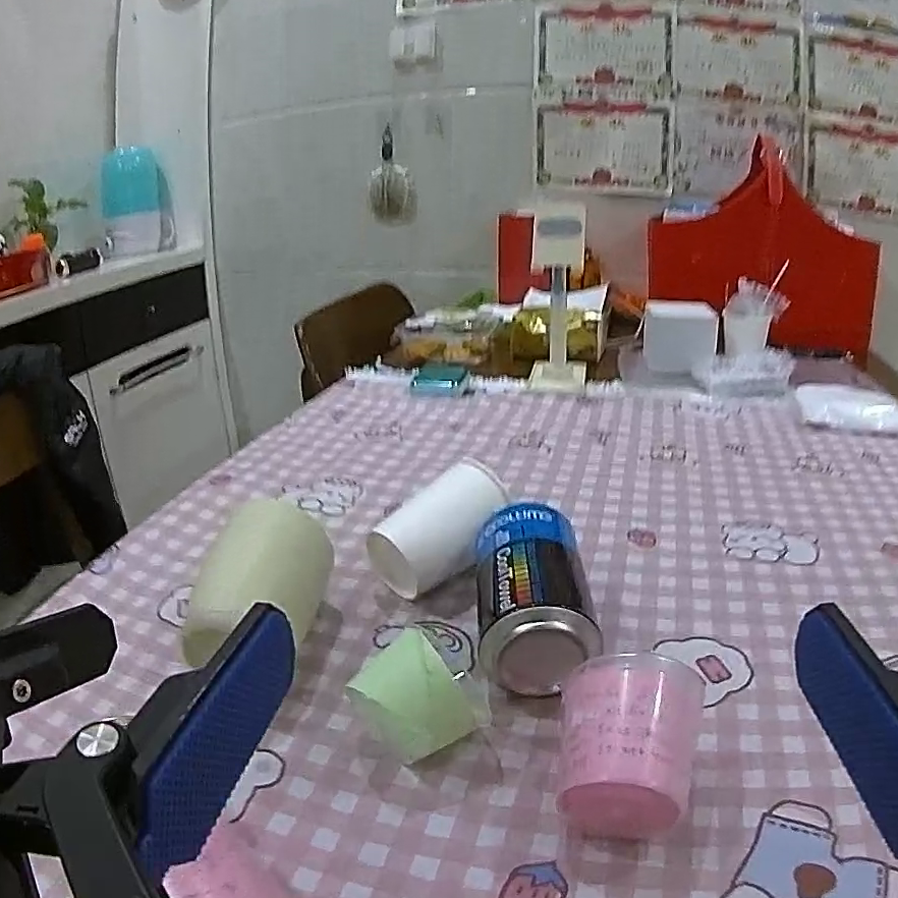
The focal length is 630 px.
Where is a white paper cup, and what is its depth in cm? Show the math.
Position in the image: (423, 544)
Edges: (381, 580), (502, 482)
Size in the image = √((502 − 381)² + (580 − 482)²) = 156 px
Actual size ≈ 10.5 cm
Distance = focal length × actual size ÷ size in the image = 630 × 10.5 ÷ 156 = 42.4 cm
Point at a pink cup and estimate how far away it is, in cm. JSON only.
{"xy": [632, 710], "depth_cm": 24.9}
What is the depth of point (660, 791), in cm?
21.7
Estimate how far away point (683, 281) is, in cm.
104.2
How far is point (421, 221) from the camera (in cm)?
127.9
